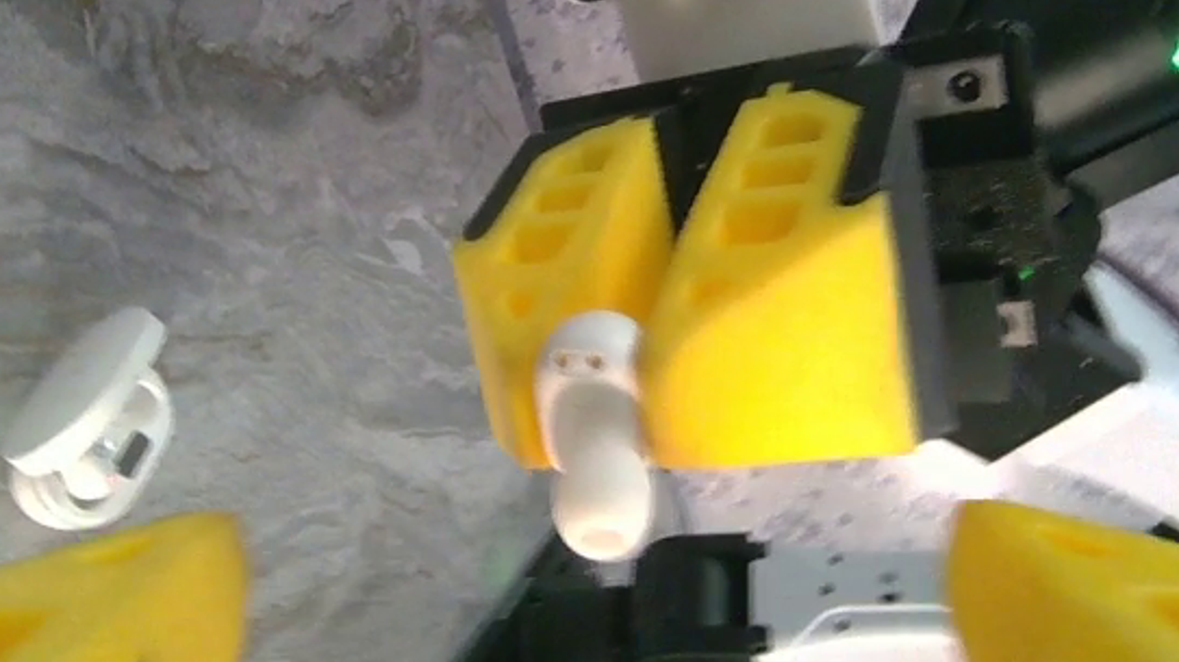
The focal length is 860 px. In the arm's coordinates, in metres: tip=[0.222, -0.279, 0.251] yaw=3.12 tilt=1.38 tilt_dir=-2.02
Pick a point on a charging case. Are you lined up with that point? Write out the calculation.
Charging case: pixel (85, 441)
Where the gripper would land if lowered vertically: (589, 551)
Error right in the image ≈ 0.054 m, ignoring height (the point only appears left of the landing spot because of the viewpoint)
Error up in the image ≈ 0.071 m
Image right, in the arm's axes = (cos(yaw), sin(yaw)) = (cos(3.12), sin(3.12)) = (-1.000, 0.022)
Image up, in the arm's axes = (-sin(yaw), cos(yaw)) = (-0.022, -1.000)
Move = error right * image right + error up * image up = 0.054 * (-1.000, 0.022) + 0.071 * (-0.022, -1.000) = (-0.056, -0.070) m
Goal = tip + move = (0.222, -0.279) + (-0.056, -0.070) = (0.166, -0.349) m
Length of the move = sqrt((-0.056)^2 + (-0.070)^2) = 0.090 m
Lined up (within 0.02 m)? 0.090 >= 0.02, so no
